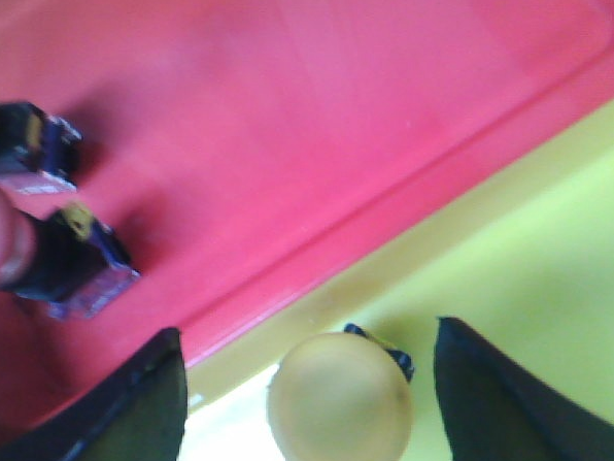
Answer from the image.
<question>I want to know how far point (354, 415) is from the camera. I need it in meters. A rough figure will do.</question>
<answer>0.13 meters</answer>
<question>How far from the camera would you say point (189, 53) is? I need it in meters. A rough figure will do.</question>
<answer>0.26 meters</answer>
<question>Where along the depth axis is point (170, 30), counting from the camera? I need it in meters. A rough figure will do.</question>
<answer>0.26 meters</answer>
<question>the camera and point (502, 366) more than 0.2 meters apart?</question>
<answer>No</answer>
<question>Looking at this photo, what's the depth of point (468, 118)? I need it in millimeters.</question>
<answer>220 millimeters</answer>
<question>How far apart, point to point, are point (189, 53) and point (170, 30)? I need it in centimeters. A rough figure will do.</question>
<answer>2 centimeters</answer>
